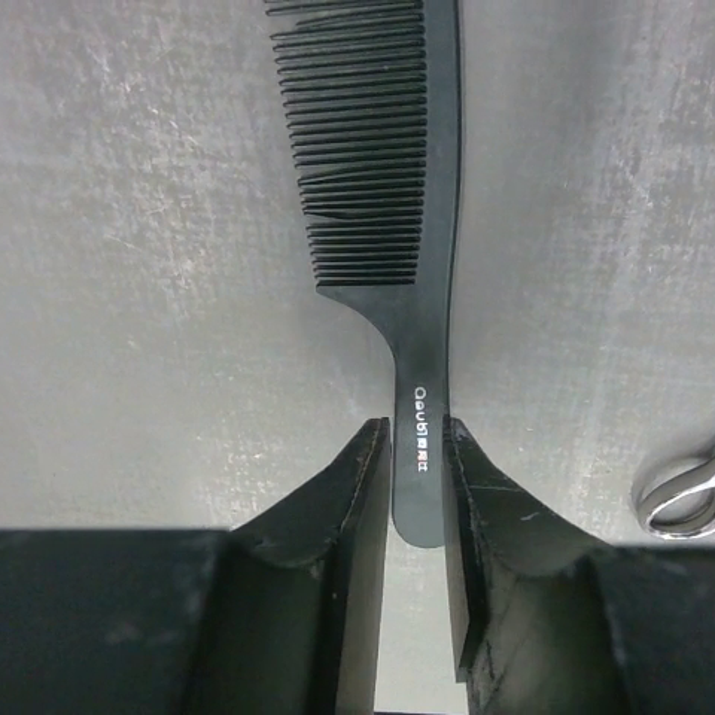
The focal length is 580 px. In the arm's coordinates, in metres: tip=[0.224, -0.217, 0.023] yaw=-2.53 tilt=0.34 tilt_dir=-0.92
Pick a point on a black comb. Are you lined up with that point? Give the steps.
Black comb: pixel (367, 67)
Going straight down, the gripper lands at: (414, 407)
Gap right in the picture: about -0.008 m
Gap up in the picture: about 0.084 m
Picture right, in the arm's axes = (cos(yaw), sin(yaw)) = (cos(-2.53), sin(-2.53)) = (-0.819, -0.574)
Picture up, in the arm's axes = (-sin(yaw), cos(yaw)) = (0.574, -0.819)
Move = gap right * picture right + gap up * picture up = -0.008 * (-0.819, -0.574) + 0.084 * (0.574, -0.819) = (0.055, -0.064) m
Goal = tip + move = (0.224, -0.217) + (0.055, -0.064) = (0.279, -0.281) m
Distance to move = sqrt(0.055^2 + (-0.064)^2) = 0.084 m
Lined up (within 0.02 m)? 0.084 >= 0.02, so no
